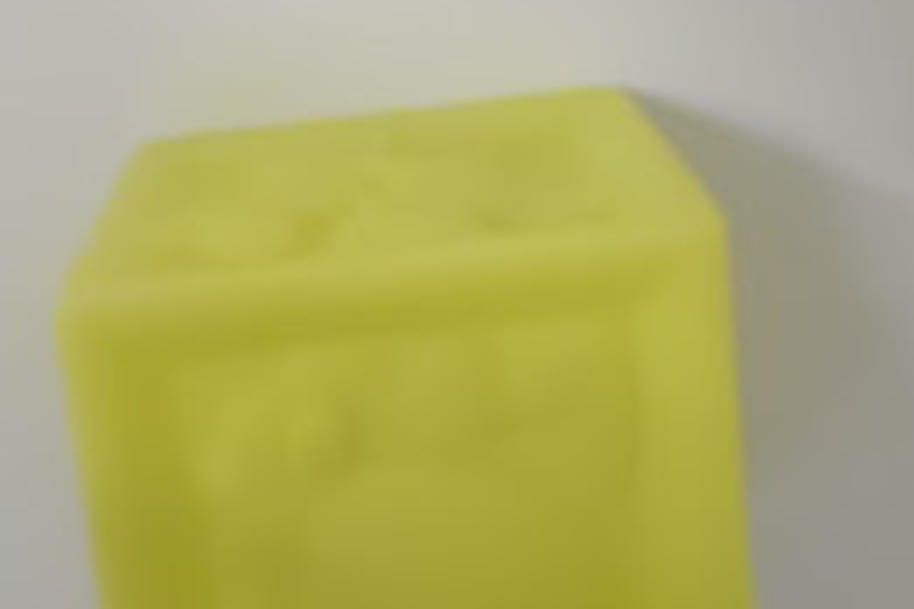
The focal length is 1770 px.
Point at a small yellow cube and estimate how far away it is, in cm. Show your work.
Position in the image: (400, 365)
Edge pixels: (92, 503), (738, 452)
Size in the image = sqrt((738 - 92)^2 + (503 - 452)^2) = 648 px
Physical size ≈ 5.4 cm
Distance from the camera = focal length * physical size / size in the image = 1770 * 5.4 / 648 = 14.8 cm
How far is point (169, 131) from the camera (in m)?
0.189
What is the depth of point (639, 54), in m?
0.187
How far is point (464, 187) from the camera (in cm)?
16.1
